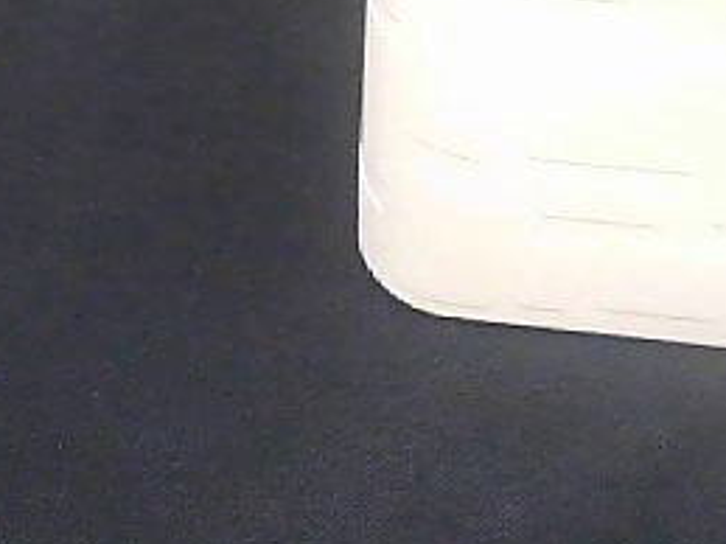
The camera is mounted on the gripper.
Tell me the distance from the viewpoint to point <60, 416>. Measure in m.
0.421 metres.
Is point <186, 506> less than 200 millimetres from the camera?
No.
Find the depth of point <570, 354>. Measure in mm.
454 millimetres.
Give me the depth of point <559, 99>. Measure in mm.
376 millimetres.
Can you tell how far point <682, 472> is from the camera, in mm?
428 millimetres.
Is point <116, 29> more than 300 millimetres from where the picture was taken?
Yes.
